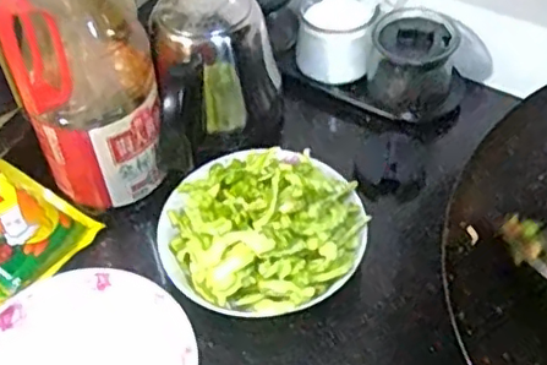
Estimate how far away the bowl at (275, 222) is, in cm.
60.7
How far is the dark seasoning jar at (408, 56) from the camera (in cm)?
71.7
